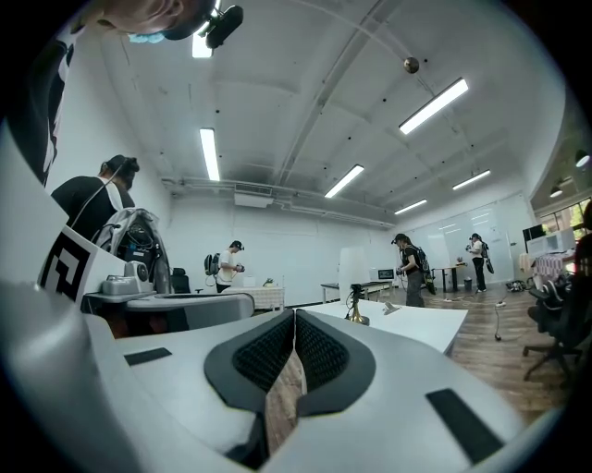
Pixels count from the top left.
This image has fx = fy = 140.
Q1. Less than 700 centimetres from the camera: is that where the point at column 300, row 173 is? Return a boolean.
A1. true

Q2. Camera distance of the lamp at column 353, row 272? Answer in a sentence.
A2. The camera is separated from the lamp at column 353, row 272 by 57 centimetres.

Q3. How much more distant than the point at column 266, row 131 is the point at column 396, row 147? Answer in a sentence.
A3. The point at column 396, row 147 is farther from the camera than the point at column 266, row 131 by 40 centimetres.

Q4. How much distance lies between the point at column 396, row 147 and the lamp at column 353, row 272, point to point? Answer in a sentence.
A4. The straight-line distance between the point at column 396, row 147 and the lamp at column 353, row 272 is 358 centimetres.

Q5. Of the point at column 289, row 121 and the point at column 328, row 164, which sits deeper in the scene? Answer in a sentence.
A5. Of the point at column 289, row 121 and the point at column 328, row 164, the camera is farther from the point at column 328, row 164.

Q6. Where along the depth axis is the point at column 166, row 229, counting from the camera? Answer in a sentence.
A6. From where the picture was taken, the point at column 166, row 229 is about 271 centimetres away.

